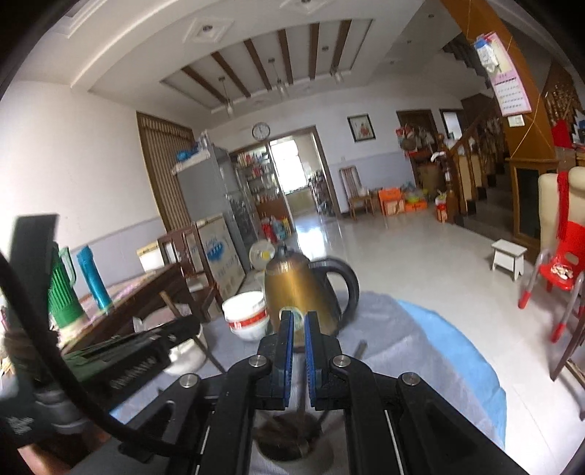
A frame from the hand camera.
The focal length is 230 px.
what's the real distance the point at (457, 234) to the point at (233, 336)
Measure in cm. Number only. 268.6
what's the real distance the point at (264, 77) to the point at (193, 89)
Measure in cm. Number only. 110.1
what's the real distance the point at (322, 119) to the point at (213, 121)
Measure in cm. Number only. 222.9
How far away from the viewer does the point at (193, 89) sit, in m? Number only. 2.283
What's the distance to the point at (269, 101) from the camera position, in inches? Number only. 142.0
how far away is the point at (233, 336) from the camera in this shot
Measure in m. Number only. 0.609
